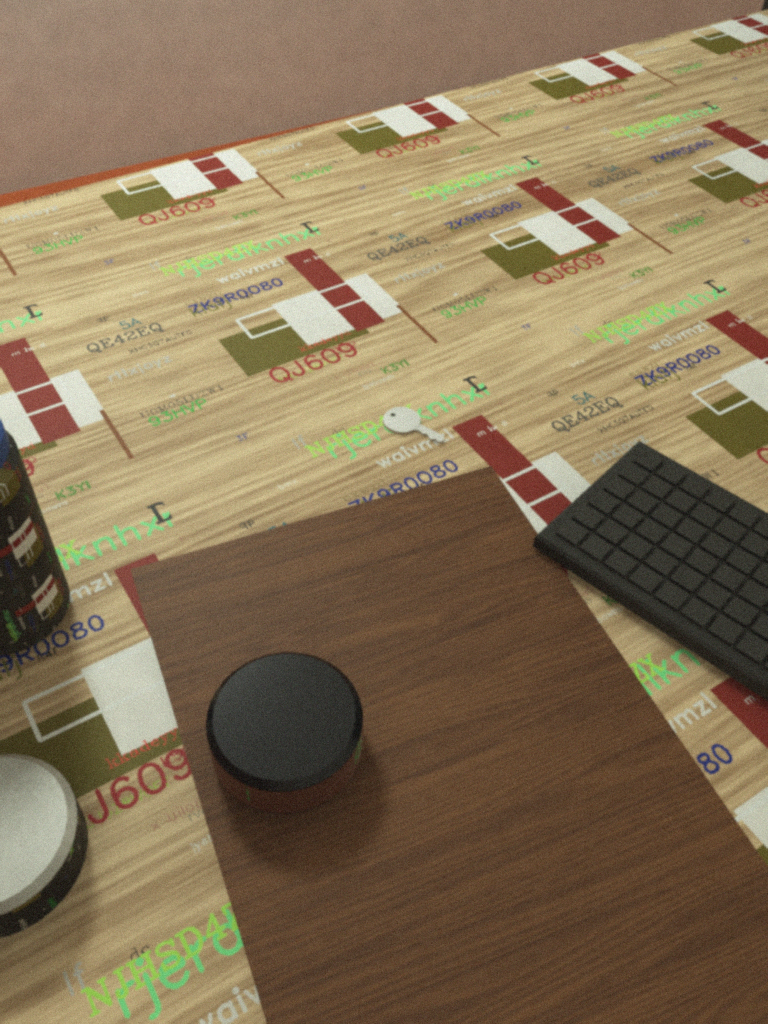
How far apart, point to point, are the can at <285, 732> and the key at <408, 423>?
0.293 m
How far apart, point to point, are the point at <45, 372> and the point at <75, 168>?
2.121 m
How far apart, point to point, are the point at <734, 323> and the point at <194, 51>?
2.209 m
